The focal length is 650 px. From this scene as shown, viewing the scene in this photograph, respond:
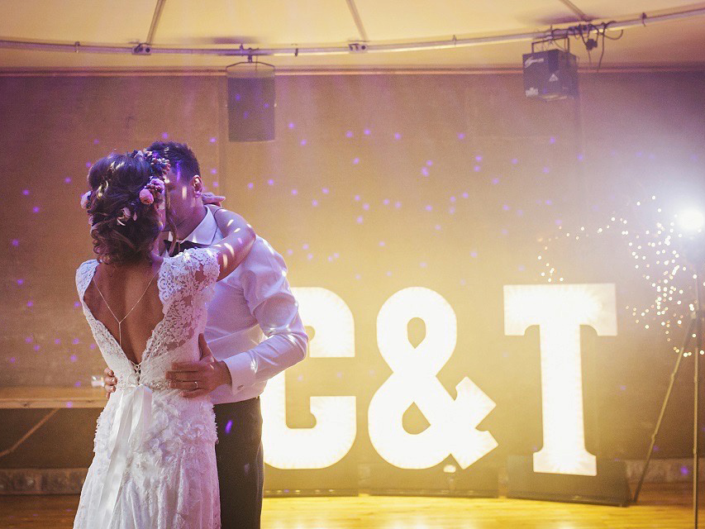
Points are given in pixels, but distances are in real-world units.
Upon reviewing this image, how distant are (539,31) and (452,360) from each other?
2.36 metres

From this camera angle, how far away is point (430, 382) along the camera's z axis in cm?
444

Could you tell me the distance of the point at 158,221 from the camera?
1635mm

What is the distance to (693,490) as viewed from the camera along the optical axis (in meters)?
4.59

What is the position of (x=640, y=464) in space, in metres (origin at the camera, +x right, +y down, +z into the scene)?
(2.10, 1.46, 4.76)

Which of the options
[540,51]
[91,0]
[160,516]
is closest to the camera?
[160,516]

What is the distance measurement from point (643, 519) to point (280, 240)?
3026 mm

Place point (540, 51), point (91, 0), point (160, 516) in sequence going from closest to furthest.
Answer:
point (160, 516), point (91, 0), point (540, 51)

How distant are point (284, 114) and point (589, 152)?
233 cm

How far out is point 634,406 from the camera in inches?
189

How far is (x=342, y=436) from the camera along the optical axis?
14.4 ft

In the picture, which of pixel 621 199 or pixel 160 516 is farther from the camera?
pixel 621 199

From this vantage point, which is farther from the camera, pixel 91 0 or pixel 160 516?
pixel 91 0

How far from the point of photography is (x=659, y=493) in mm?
4495

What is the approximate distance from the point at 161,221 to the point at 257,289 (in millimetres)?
338

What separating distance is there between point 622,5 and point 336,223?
235 centimetres

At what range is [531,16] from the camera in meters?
3.97

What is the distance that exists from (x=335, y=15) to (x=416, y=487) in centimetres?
315

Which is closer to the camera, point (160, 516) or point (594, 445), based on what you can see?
point (160, 516)

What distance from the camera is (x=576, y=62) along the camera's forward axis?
166 inches

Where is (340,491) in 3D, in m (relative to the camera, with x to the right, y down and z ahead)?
(-0.08, 1.56, 4.49)

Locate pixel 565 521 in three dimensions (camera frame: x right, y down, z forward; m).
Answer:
(1.28, 1.55, 3.93)

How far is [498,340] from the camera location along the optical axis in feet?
16.0
